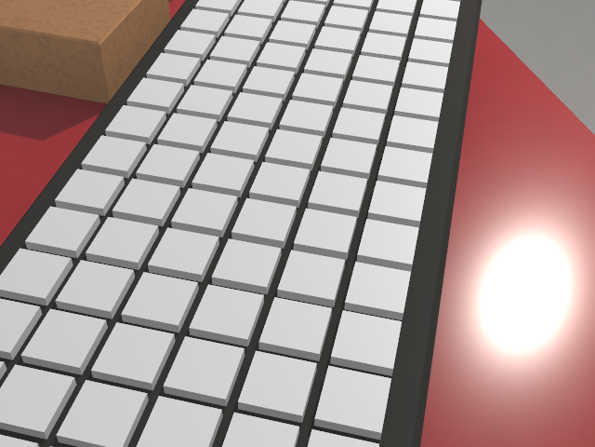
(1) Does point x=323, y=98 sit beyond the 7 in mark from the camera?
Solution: yep
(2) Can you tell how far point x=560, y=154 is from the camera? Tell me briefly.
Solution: Looks like 11.6 in.
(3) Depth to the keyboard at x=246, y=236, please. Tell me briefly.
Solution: Somewhere near 9.1 in.
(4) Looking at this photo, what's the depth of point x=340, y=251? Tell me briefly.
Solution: Looks like 8.9 in.
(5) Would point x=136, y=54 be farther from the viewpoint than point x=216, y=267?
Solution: yep
